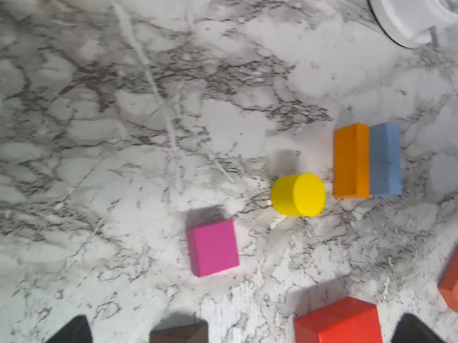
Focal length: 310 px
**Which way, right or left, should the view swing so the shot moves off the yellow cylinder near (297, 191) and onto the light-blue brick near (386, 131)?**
right

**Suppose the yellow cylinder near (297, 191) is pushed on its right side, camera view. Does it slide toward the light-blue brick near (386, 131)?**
no

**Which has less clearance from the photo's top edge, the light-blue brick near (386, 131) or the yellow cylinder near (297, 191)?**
the light-blue brick

